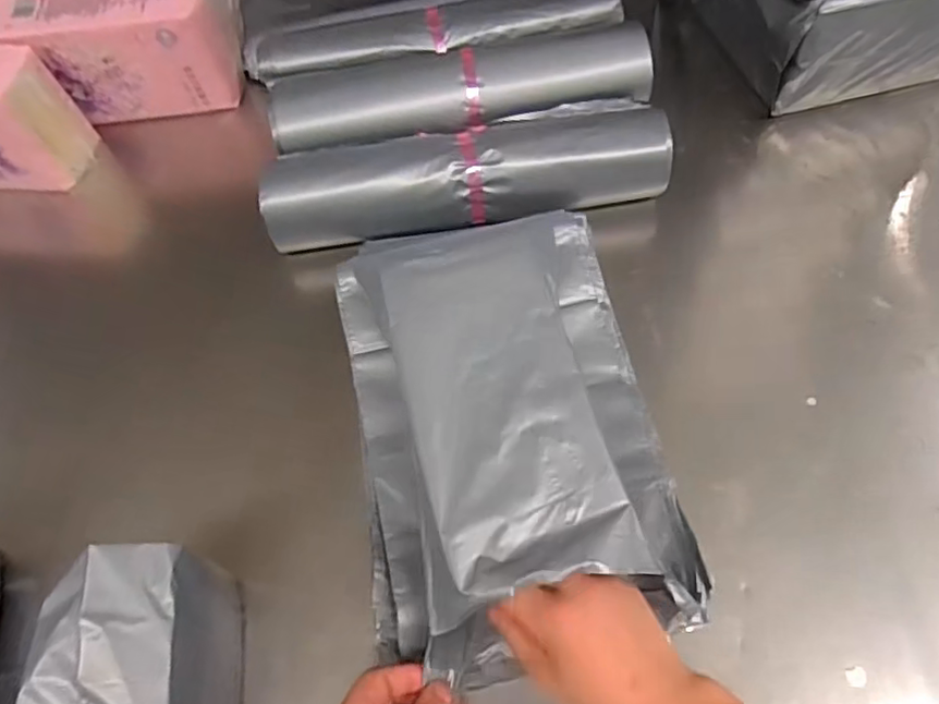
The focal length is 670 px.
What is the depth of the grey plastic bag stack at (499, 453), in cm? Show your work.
Edges: (384, 240), (511, 680)
Actual span ≈ 36.6 cm
Span in the image = sqrt((511 - 384)^2 + (680 - 240)^2) = 458 px
Depth = focal length * actual span / span in the image = 670 * 36.6 / 458 = 53.5 cm
